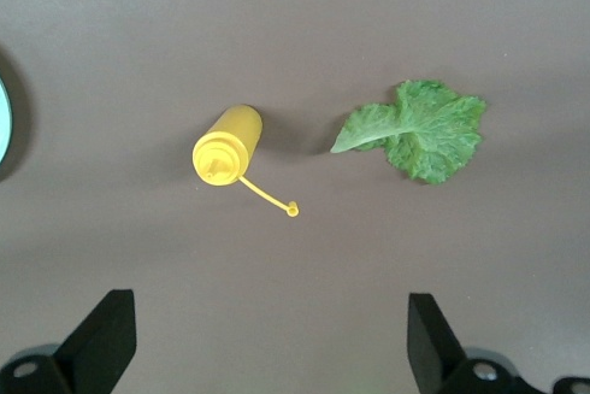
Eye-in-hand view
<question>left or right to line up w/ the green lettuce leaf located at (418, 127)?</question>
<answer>Right, I think.</answer>
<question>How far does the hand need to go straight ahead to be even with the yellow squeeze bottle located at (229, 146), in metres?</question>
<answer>The yellow squeeze bottle located at (229, 146) is 0.225m ahead.</answer>
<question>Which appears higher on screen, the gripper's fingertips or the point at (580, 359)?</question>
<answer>In the picture, the gripper's fingertips appear higher than the point at (580, 359).</answer>
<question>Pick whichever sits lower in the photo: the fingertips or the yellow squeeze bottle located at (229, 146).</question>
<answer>In the photo, the fingertips appear lower than the yellow squeeze bottle located at (229, 146).</answer>
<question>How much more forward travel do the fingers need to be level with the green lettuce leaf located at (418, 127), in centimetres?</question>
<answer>I'd say 34.9cm.</answer>
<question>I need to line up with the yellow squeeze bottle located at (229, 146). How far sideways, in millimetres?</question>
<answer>About 50mm left.</answer>
